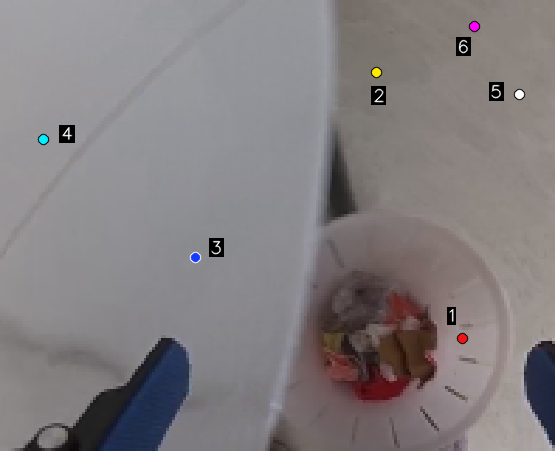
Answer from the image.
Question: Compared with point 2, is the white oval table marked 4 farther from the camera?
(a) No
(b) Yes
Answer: (a) No

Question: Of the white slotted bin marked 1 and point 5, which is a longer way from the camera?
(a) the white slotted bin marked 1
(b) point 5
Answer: (b) point 5

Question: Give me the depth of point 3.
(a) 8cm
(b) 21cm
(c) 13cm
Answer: (b) 21cm

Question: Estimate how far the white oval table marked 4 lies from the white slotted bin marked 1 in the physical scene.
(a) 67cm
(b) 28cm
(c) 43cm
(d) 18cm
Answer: (c) 43cm

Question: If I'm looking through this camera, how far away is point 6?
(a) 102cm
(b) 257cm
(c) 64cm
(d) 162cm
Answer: (a) 102cm

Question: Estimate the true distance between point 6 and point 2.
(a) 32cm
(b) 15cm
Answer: (a) 32cm

